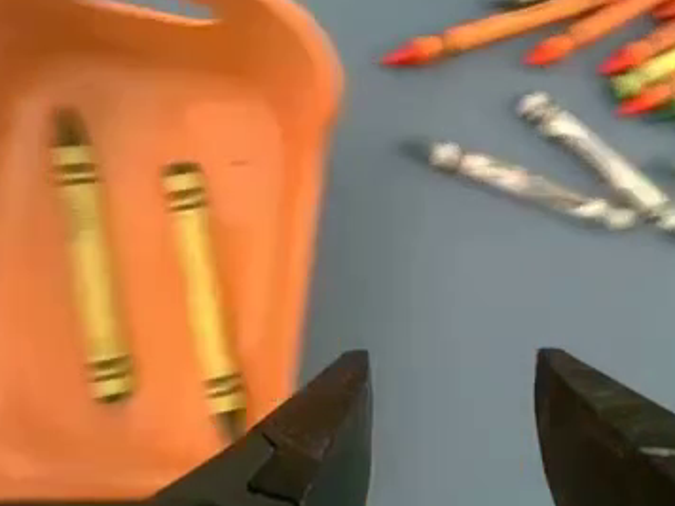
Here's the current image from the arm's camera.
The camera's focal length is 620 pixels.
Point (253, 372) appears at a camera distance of 206 mm.
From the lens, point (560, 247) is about 226 mm away.
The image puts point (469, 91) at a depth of 223 mm.
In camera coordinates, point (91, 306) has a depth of 198 mm.
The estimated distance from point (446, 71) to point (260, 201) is 81 mm.
